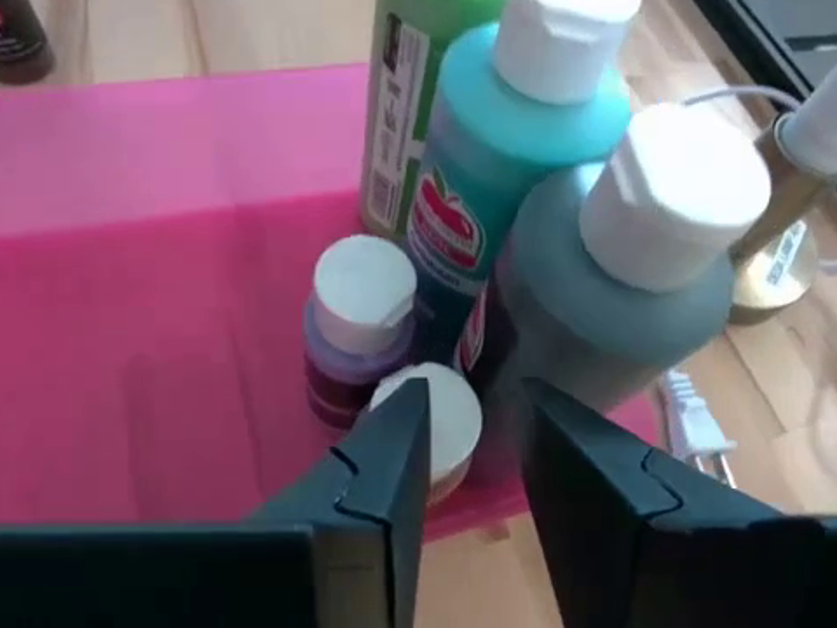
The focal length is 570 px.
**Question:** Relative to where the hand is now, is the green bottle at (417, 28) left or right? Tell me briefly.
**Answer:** The green bottle at (417, 28)? left.

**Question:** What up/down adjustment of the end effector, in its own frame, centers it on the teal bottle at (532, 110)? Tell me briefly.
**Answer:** Looks like 5.3 centimetres up.

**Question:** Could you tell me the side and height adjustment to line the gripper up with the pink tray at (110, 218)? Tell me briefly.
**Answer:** That's 15.6 centimetres to the left and 0.4 centimetres up.

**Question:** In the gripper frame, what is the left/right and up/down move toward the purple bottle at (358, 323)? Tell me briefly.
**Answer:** 2.9 centimetres to the left and 0.2 centimetres up.

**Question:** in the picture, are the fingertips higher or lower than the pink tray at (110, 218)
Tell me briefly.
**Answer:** The fingertips are lower in the picture.

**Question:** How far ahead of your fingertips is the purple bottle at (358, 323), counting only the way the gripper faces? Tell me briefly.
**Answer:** Still 3.7 centimetres.

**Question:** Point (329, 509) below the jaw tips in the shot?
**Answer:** Yes.

